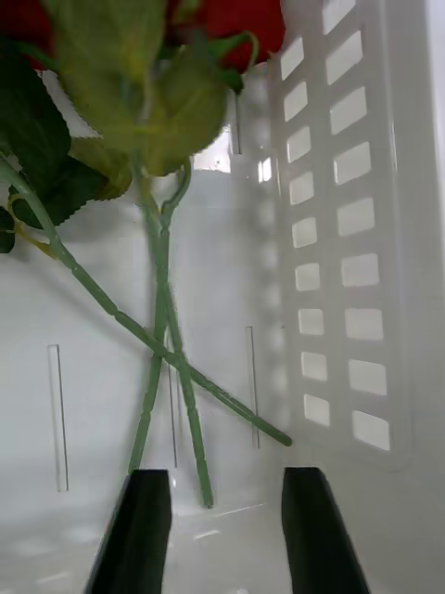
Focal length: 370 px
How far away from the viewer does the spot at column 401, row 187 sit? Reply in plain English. The distance from the camera to the spot at column 401, row 187 is 5.8 inches.
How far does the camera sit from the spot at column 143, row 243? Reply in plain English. Measured from the camera, the spot at column 143, row 243 is 7.7 inches away.
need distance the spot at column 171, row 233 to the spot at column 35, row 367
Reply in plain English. The actual distance between the spot at column 171, row 233 and the spot at column 35, row 367 is close to 3.8 inches.
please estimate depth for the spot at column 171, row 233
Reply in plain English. From where the picture was taken, the spot at column 171, row 233 is about 7.9 inches away.
